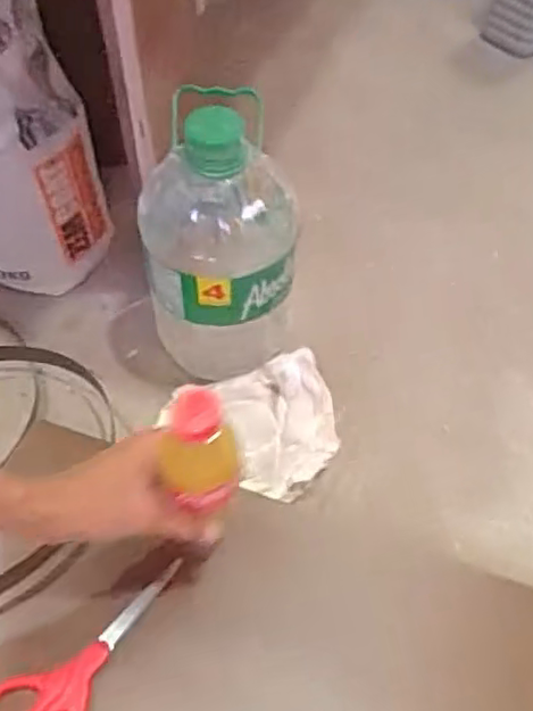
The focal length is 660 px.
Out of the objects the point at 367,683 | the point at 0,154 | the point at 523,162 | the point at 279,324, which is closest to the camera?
the point at 367,683

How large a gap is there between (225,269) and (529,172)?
0.621 metres

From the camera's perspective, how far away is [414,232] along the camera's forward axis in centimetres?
87.7

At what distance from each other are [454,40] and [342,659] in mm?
1072

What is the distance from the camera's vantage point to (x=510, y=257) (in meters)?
0.856

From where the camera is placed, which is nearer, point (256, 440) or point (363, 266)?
point (256, 440)

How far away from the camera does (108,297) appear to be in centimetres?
81.4

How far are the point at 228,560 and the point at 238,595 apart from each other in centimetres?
2.9

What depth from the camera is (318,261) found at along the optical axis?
0.812m

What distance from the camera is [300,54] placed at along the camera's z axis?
1.097 meters

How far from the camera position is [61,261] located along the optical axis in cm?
77.0

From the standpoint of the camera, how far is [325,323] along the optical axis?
769 mm

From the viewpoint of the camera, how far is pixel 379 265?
83.1 cm

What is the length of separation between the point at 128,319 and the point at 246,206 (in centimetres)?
28.7

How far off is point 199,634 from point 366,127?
0.793 meters

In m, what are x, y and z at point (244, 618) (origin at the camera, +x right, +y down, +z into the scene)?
(-0.016, 0.209, 0.557)

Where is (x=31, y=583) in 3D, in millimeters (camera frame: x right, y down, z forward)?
(-184, 177, 561)

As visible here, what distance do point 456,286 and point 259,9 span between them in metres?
0.627

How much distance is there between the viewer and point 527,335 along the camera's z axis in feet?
2.559

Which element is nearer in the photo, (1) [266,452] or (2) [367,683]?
(2) [367,683]

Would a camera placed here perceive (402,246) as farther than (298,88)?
No

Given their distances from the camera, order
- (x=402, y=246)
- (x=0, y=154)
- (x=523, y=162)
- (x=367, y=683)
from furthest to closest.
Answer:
(x=523, y=162), (x=402, y=246), (x=0, y=154), (x=367, y=683)

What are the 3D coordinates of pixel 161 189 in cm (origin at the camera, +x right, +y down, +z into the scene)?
(-8.9, -14.3, 57.0)
